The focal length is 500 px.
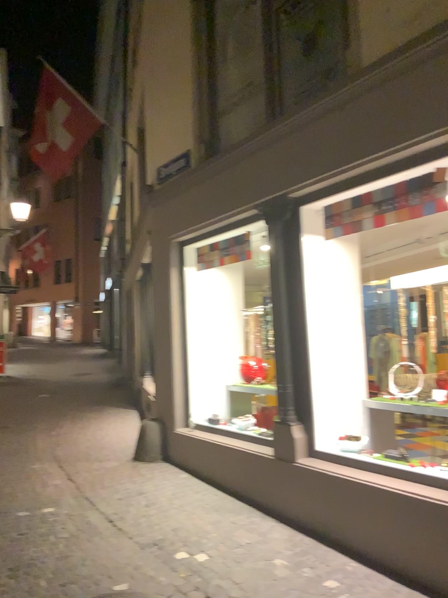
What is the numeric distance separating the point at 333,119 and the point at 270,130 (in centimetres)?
77

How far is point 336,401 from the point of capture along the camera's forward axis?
14.4 feet

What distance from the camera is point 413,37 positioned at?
3271 mm

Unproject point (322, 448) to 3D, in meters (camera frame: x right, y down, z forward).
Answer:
(0.87, 1.36, 4.34)

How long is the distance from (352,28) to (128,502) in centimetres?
445

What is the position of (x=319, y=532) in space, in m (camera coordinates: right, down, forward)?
(0.76, 1.88, 3.90)

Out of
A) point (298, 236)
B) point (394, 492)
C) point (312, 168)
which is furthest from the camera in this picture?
point (298, 236)

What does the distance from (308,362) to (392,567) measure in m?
1.64

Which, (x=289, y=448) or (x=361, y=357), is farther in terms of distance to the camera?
(x=361, y=357)

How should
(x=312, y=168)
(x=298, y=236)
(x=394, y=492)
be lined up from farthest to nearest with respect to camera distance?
(x=298, y=236) → (x=312, y=168) → (x=394, y=492)

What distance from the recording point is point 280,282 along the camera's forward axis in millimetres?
4535

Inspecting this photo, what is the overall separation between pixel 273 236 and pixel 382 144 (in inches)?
55.1

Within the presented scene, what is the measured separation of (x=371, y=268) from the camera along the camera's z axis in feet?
15.4

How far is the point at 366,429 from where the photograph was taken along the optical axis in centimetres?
430

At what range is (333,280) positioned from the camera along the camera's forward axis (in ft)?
14.9

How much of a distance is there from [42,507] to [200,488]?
4.86ft

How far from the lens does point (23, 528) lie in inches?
155

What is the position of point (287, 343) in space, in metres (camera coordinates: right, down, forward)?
(0.57, 0.45, 4.44)

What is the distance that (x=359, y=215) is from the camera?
3.92m

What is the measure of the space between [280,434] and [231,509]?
0.78 metres

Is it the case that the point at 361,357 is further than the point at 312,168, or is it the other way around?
the point at 361,357

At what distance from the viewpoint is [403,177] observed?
359 cm
